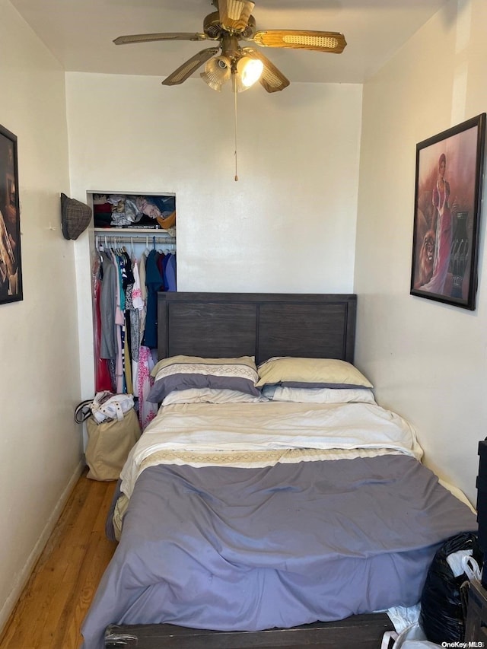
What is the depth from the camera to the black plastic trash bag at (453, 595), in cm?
137.1
